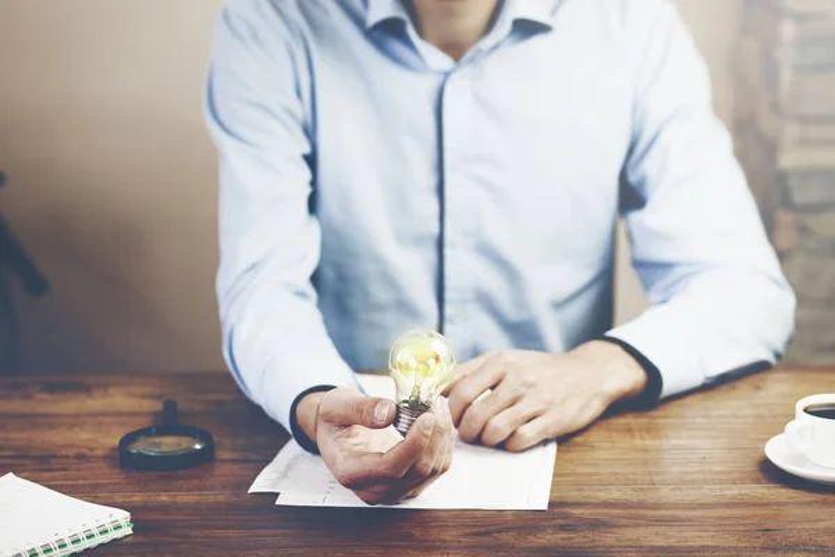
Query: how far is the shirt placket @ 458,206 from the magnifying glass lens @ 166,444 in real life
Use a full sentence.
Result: Measured point to point, the magnifying glass lens @ 166,444 and the shirt placket @ 458,206 are 0.59 m apart.
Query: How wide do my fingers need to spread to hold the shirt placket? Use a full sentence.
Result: A grasp on the shirt placket requires a jaw opening of about 0.03 m.
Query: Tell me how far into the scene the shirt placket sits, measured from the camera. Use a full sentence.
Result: By my estimate, the shirt placket is 1.97 m from the camera.
